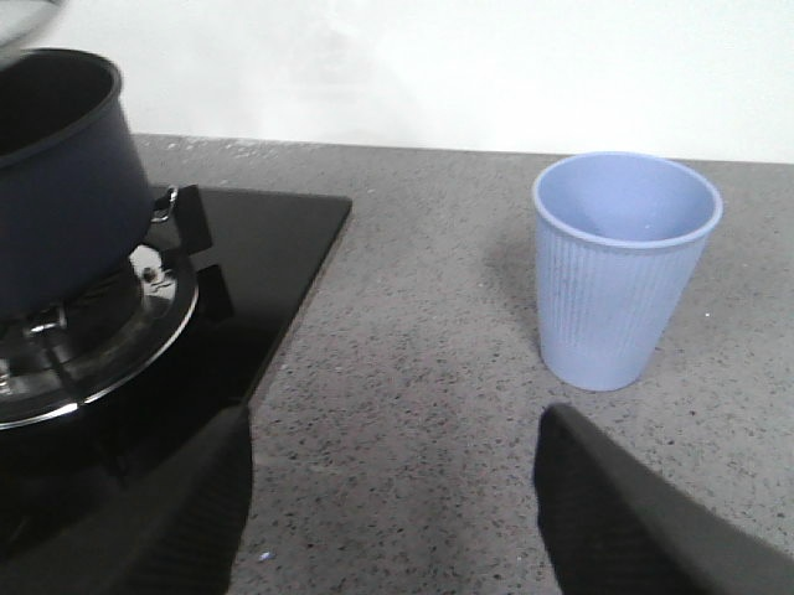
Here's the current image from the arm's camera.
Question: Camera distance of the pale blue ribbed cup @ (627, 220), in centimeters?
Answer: About 31.9 cm

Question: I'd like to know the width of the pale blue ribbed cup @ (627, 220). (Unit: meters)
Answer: About 0.073 m

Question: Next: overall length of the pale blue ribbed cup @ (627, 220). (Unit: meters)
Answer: About 0.117 m

